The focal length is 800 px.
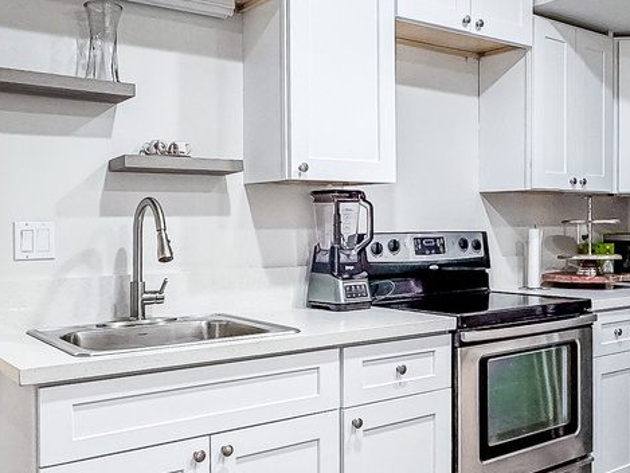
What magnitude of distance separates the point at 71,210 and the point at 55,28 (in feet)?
1.73

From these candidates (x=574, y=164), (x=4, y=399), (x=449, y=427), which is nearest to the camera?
(x=4, y=399)

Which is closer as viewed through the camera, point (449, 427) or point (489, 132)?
point (449, 427)

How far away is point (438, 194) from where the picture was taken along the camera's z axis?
3.48 m

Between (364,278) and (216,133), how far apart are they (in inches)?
28.7

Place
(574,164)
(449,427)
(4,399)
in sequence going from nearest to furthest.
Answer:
(4,399) → (449,427) → (574,164)

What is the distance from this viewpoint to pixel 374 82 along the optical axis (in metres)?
2.87

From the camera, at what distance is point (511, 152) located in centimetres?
350

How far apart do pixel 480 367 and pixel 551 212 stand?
151cm

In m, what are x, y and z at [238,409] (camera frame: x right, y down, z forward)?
(-0.20, 0.46, 2.13)

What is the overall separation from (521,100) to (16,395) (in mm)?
2380

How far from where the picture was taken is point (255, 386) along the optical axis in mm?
2165

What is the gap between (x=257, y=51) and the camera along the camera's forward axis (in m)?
2.83

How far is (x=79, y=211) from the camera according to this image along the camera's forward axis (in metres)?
2.57

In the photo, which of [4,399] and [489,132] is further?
[489,132]

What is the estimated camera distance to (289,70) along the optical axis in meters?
2.69

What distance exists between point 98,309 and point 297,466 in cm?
81

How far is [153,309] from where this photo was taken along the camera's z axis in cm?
265

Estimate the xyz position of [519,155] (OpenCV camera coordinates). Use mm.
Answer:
(892, -353, 3472)

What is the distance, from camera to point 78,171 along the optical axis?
257 cm

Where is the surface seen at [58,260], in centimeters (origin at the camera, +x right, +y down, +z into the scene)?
(-76, 8, 253)

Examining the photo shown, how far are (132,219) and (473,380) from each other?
1.22 meters

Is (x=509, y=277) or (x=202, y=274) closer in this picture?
(x=202, y=274)
